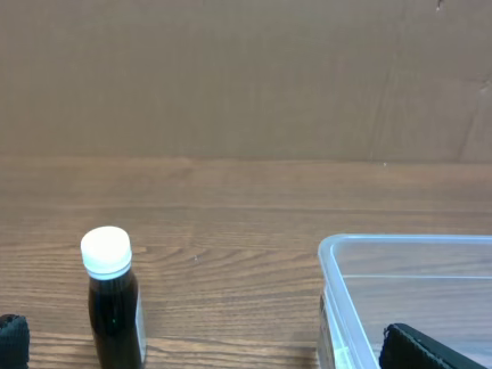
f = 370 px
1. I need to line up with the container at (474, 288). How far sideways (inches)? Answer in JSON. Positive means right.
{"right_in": 7.8}
